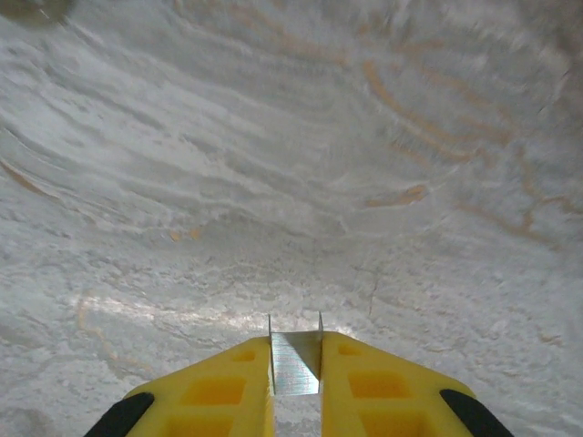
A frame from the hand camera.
**How far into the scene is the staples at x=294, y=364, counting from the camera? Give it in mm.**
about 90 millimeters

**I need to know: is the point at x=355, y=242 over 190 millimeters from the camera?**
nope

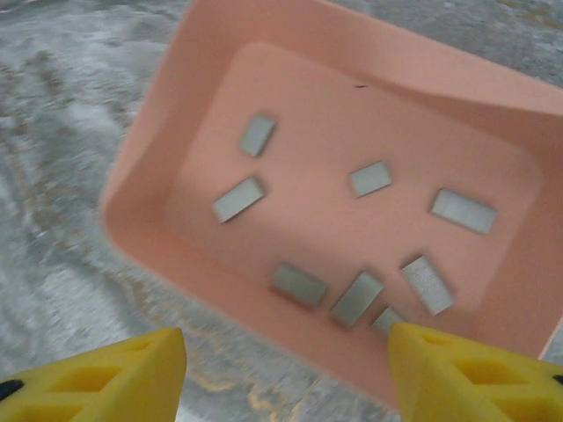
**How far into the scene is the staples at x=299, y=283, counting from the camera? Give it in mm.**
about 176 millimeters

**I need to know: is the salmon tray at x=150, y=176 over 90 millimeters from the camera?**
yep

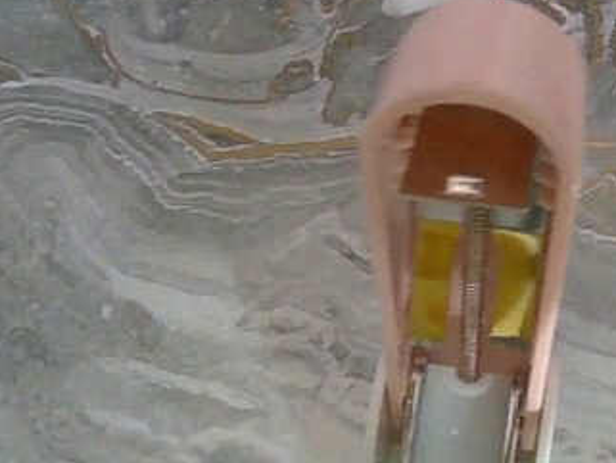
**How far into the scene is the stapler at x=471, y=204, counting from the camera? Give it in mm.**
about 71 millimeters

**I need to know: is the point at x=388, y=22 over 230 millimeters from the camera?**
nope

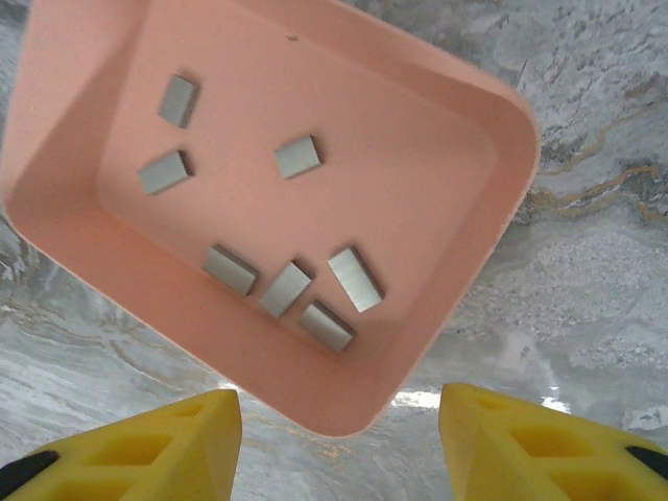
**How far into the scene is the point at x=183, y=364, counting from the camera? Give it in mm.**
about 214 millimeters

**I need to know: is the point at x=596, y=68 over 88 millimeters from the camera?**
yep

